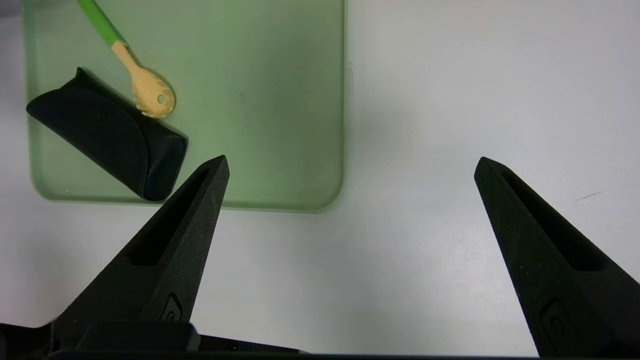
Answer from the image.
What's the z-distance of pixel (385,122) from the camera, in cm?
29.7 cm.
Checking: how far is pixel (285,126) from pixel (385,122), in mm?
95 mm.
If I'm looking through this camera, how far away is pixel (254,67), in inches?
12.6 in.
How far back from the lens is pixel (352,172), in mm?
306 mm.
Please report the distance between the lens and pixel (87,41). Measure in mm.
364 mm.
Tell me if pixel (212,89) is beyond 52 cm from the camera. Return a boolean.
False
